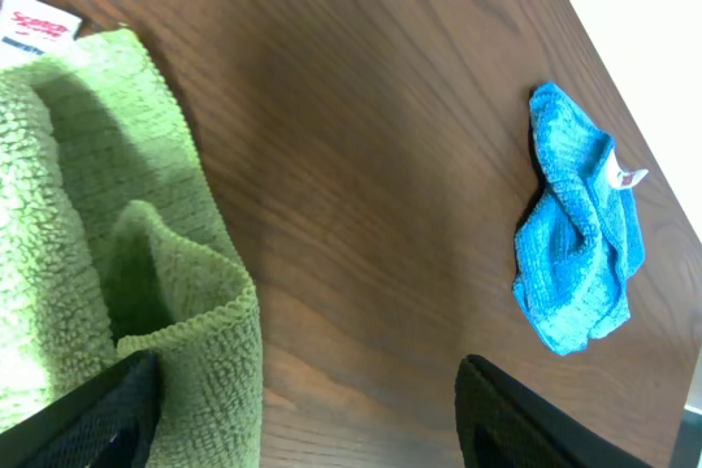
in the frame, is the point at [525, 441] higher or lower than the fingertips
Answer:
lower
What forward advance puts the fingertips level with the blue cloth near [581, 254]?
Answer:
around 18.3 centimetres
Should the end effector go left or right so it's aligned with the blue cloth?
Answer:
right
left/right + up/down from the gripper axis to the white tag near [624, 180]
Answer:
23.7 centimetres right / 2.3 centimetres down
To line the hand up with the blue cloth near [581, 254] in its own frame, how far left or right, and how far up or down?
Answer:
18.8 centimetres right / 6.1 centimetres down
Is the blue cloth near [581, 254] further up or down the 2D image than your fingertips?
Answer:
up
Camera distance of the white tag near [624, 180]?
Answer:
around 31.1 centimetres
